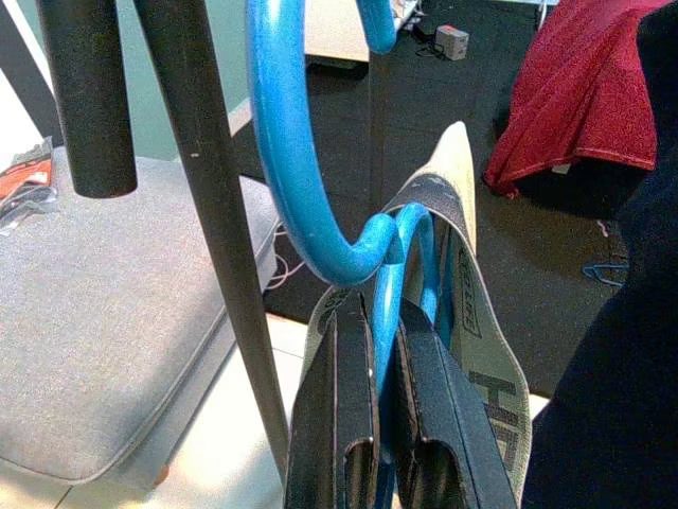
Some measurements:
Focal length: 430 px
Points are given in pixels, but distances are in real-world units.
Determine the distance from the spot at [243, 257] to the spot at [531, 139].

120.4 centimeters

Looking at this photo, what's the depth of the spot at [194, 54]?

11.8 centimeters

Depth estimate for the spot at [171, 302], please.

57.9 centimeters

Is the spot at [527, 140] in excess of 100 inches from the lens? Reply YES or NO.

NO

